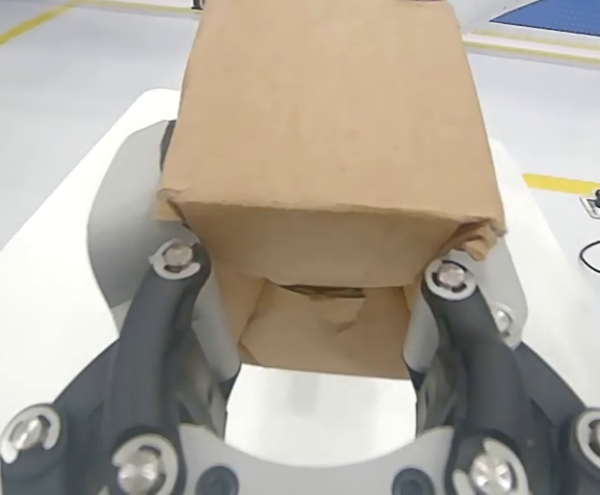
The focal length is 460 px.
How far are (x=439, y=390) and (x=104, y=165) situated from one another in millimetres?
561

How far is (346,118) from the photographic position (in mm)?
95

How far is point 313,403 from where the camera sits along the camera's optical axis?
374 mm

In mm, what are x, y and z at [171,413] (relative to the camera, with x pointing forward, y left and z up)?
(74, 19, -24)

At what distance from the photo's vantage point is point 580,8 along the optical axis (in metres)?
2.721

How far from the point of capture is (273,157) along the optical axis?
0.091 meters

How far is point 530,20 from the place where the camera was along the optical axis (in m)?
2.831

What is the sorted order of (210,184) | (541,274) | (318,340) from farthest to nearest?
(541,274), (318,340), (210,184)

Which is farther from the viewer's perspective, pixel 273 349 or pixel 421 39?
pixel 273 349

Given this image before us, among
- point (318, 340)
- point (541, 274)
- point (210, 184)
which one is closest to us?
point (210, 184)

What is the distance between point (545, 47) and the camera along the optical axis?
9.558ft

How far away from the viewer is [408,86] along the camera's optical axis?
0.098 m

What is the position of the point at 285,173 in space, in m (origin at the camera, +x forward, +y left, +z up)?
(0.090, 0.003, 0.014)

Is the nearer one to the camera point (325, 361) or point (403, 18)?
point (403, 18)

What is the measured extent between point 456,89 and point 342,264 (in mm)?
47

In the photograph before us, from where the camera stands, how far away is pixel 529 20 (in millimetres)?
2831

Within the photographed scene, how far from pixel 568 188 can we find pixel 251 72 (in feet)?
6.349

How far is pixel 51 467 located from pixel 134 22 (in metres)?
3.078

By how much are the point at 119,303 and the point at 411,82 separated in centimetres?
7.9

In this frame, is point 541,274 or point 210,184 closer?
point 210,184

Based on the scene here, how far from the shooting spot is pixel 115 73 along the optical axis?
6.879 feet

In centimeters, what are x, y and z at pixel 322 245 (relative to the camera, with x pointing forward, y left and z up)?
(9.9, -0.5, 0.1)
